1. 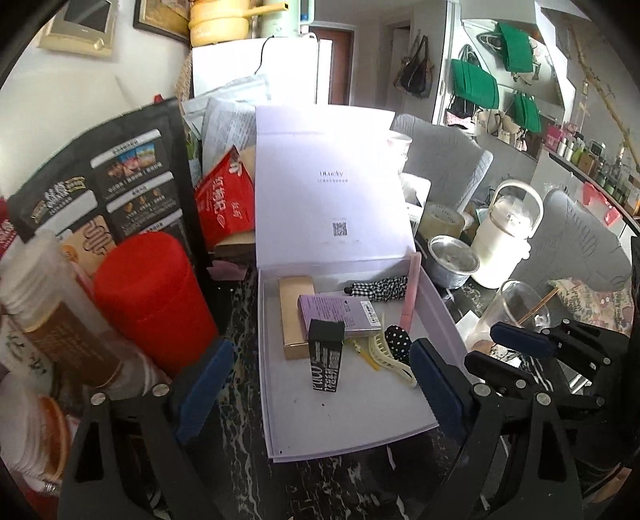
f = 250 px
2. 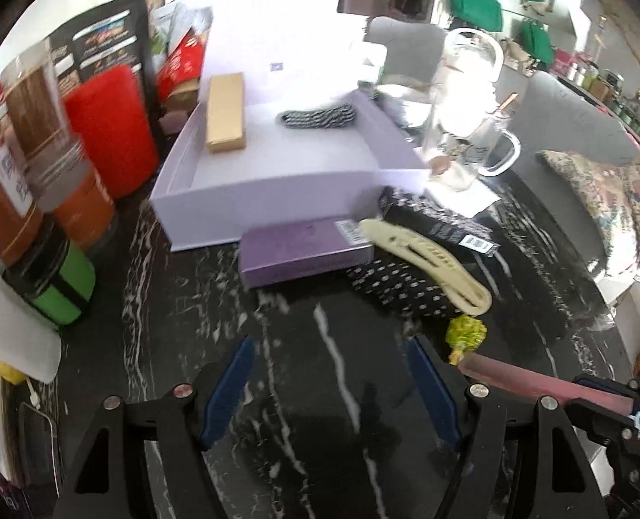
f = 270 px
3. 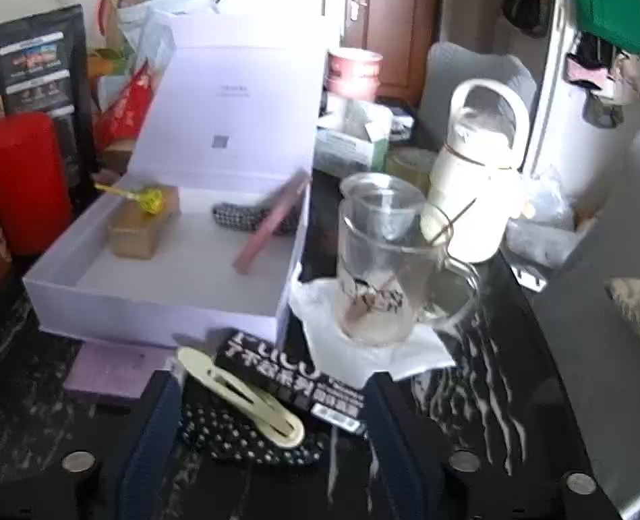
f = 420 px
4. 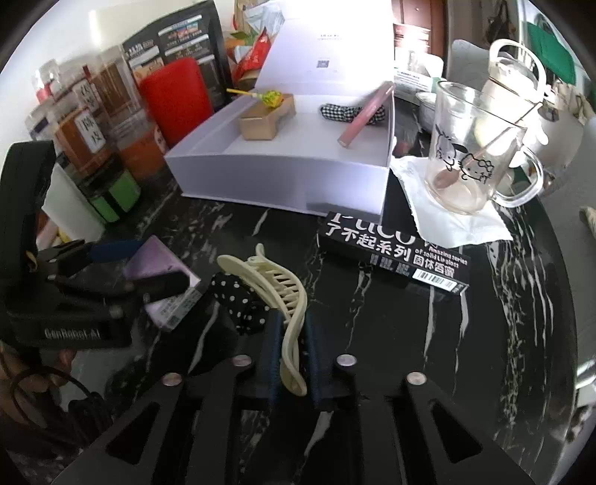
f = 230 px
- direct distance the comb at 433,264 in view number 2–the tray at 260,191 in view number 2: 0.13 metres
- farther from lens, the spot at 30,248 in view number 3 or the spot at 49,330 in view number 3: The spot at 30,248 in view number 3
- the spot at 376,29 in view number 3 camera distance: 3.48 metres
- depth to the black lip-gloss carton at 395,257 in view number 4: 0.14 metres
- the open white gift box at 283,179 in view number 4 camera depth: 0.18 metres
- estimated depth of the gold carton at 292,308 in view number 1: 0.28 metres
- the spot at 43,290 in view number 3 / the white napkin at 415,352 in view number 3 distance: 0.31 metres
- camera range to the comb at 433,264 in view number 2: 0.17 metres
